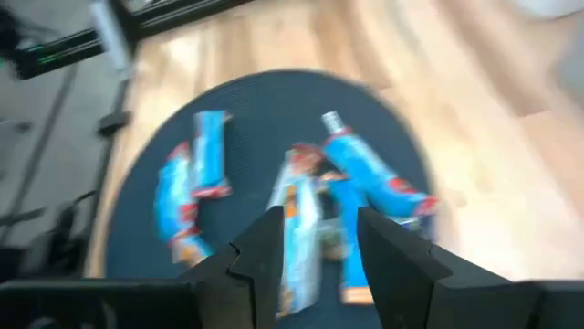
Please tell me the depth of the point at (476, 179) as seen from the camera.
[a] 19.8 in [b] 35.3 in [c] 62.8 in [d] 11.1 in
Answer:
[d] 11.1 in
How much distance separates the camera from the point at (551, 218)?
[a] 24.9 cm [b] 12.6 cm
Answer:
[a] 24.9 cm
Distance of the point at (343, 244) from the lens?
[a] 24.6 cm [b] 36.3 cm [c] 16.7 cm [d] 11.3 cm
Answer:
[a] 24.6 cm
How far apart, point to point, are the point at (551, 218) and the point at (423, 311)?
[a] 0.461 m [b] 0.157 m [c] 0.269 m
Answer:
[c] 0.269 m
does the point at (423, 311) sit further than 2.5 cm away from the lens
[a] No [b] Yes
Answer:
[b] Yes
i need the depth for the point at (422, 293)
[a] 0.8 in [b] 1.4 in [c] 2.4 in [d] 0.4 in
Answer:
[c] 2.4 in
